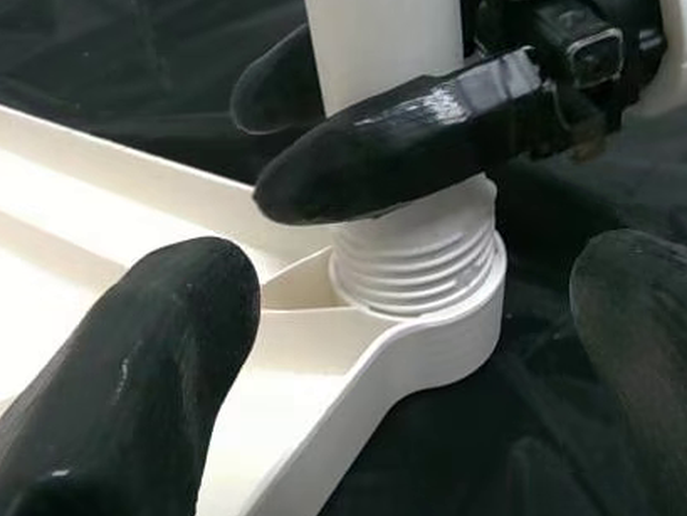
Q1. What distance separates pixel 461,493 from the camera (millimetres)?
A1. 166 millimetres

Q2. How far away from the viewer does pixel 225,357 sit (millimetres)?
A2. 87 millimetres

Q3. What depth does the camera see pixel 291,508 at (millimetres)?
A3. 160 millimetres

Q4. Pixel 200,368 or pixel 209,212, farther from camera?
A4. pixel 209,212

Q5. Which is closer to where the photo was taken from, pixel 345,10 or pixel 32,293?
A5. pixel 345,10

